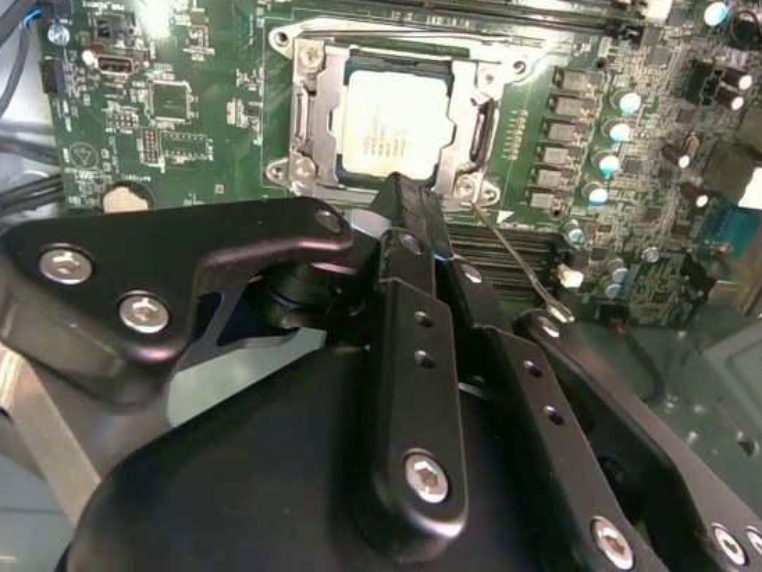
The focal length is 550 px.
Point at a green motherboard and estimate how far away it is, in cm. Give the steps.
Position in the image: (554, 63)
Edges: (53, 114), (748, 114)
Size in the image = 748 - 53 = 695 px
Actual size ≈ 29.4 cm
Distance from the camera = focal length · actual size / size in the image = 550 · 29.4 / 695 = 23.3 cm
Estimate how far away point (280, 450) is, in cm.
6.6
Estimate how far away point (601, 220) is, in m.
0.253
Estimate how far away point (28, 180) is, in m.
0.266
